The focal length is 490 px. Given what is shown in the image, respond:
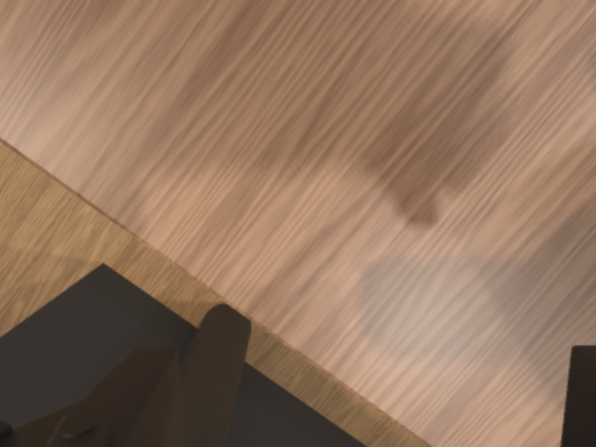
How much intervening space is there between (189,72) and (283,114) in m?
0.03

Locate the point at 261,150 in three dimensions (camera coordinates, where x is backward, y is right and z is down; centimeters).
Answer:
(-14.7, -1.1, -2.2)

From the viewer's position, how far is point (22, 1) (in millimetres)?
139

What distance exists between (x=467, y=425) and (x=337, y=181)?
3.72 inches

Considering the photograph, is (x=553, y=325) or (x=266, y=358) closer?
(x=553, y=325)

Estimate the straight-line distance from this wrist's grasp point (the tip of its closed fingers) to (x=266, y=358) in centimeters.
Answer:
84.1

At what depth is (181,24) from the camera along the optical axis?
140mm

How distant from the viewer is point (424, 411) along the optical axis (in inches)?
6.49

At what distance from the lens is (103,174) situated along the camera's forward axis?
0.15m

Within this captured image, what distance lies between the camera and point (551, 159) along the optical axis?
0.483 feet

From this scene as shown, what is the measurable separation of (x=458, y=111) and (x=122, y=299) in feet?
2.49

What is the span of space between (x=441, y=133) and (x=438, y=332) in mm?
64

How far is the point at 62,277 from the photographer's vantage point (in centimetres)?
87.4

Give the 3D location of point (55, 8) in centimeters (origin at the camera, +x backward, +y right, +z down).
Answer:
(-13.9, -6.8, -6.0)

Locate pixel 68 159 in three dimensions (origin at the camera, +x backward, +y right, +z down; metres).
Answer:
(-0.148, -0.068, -0.019)

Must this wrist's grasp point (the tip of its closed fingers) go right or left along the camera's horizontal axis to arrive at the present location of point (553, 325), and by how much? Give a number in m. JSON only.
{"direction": "right", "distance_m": 0.069}

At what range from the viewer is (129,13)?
0.14 meters

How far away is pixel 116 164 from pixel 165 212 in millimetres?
20

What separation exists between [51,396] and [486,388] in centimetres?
52.8

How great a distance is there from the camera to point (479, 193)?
0.15m

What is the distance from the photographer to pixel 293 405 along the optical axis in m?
0.89
